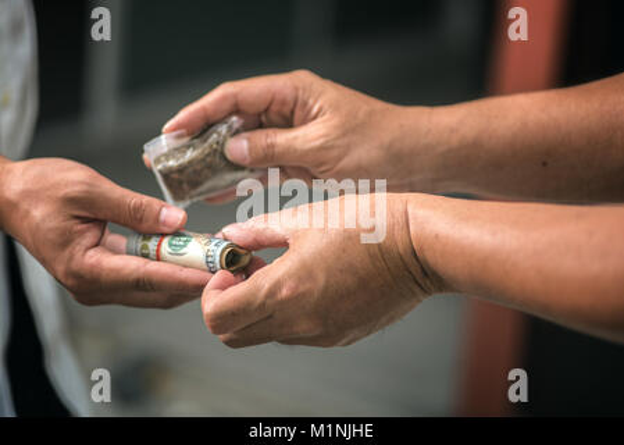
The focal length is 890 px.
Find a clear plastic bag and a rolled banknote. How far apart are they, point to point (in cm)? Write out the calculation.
Clear plastic bag: pixel (196, 163), depth ≈ 51.3 cm
Rolled banknote: pixel (189, 251), depth ≈ 44.9 cm
Offset in the image plane ≈ 4.9 cm
Depth offset = 51.3 - 44.9 = 6.4 cm
Straight-line distance = √(offset in the image plane² + depth offset²) = √(4.9² + 6.4²) = 8.1 cm
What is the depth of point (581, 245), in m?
0.37
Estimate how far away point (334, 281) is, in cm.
41.4
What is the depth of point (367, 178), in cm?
51.8
